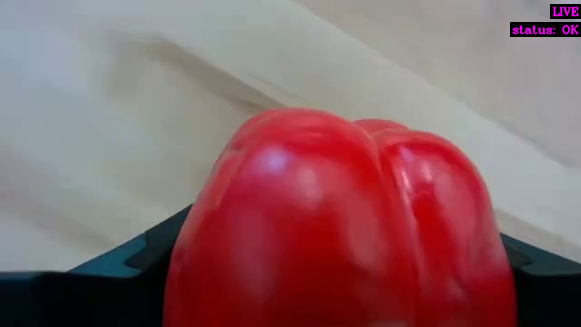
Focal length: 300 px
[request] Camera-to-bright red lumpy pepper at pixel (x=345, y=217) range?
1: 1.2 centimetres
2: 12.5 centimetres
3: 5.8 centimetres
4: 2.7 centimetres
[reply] 3
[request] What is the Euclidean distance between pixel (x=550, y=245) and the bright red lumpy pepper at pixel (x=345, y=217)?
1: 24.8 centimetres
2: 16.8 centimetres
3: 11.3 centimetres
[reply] 2
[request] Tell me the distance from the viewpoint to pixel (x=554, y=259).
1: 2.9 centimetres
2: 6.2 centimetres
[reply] 2
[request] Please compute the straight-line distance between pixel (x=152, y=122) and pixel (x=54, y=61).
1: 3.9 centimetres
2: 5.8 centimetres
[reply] 2
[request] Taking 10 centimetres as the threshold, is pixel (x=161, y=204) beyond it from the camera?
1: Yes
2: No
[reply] 1
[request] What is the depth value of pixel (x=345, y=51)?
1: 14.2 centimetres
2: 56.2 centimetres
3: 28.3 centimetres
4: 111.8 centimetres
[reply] 1
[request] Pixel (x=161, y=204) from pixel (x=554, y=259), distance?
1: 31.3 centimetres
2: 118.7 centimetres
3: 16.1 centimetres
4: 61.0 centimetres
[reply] 3
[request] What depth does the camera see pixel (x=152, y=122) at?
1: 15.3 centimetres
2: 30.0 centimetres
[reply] 1
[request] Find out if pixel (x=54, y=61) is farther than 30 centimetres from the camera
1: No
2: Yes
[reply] 1
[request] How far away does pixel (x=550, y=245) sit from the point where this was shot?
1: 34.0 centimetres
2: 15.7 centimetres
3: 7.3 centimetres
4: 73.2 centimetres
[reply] 2
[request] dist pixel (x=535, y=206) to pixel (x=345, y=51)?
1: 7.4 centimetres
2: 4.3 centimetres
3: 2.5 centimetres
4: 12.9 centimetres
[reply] 4
